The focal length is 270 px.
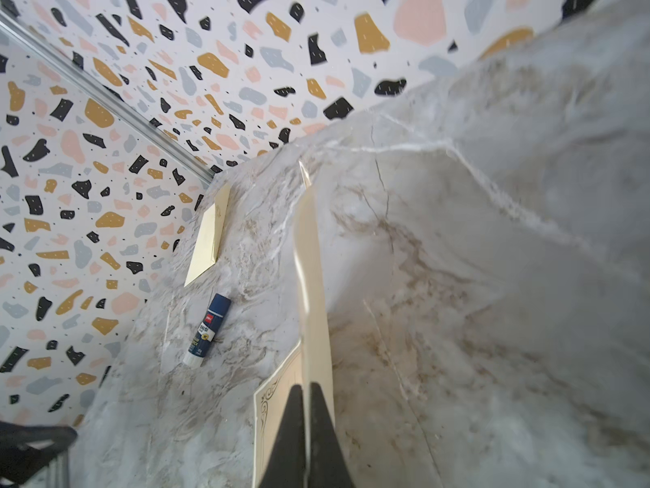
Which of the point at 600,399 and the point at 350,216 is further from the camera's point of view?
the point at 350,216

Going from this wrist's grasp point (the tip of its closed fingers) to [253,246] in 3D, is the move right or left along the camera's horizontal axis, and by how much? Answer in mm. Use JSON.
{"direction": "left", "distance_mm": 113}

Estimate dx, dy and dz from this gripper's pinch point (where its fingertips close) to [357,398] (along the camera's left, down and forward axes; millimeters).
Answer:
(-33, 67, 129)

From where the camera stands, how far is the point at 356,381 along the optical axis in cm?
23.1

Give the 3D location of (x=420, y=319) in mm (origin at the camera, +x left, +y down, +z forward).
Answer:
(-74, 56, 223)

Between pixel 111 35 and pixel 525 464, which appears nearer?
pixel 525 464

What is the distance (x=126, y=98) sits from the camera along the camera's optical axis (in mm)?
658

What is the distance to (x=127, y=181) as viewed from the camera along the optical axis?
0.704 m

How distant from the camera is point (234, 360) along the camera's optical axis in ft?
1.127

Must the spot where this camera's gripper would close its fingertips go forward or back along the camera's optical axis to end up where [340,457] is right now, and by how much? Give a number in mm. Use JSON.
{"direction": "back", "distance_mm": 29}

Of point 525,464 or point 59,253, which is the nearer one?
point 525,464

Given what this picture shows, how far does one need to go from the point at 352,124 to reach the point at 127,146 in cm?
64.5

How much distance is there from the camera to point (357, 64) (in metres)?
0.404

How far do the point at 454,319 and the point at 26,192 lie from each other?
87.2 cm

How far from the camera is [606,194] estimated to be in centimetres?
18.9

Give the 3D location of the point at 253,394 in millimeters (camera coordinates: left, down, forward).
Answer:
(80, 154, 295)

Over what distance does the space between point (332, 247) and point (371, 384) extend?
14.8cm

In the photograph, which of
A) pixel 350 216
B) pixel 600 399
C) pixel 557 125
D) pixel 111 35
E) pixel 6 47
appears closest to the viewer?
pixel 600 399

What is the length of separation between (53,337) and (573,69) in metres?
0.981

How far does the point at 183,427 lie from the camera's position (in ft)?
1.127

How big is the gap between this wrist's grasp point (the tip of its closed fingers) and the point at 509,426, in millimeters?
140

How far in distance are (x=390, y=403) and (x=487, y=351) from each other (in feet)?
0.247

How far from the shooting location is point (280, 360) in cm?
29.3

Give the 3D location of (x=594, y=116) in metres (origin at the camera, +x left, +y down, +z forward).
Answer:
(-0.196, -0.087, 0.216)

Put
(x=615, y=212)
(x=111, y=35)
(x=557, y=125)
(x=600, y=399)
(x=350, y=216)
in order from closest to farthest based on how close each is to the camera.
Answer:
1. (x=600, y=399)
2. (x=615, y=212)
3. (x=557, y=125)
4. (x=350, y=216)
5. (x=111, y=35)

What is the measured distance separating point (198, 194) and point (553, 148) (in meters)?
0.844

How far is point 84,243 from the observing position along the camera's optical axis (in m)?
0.643
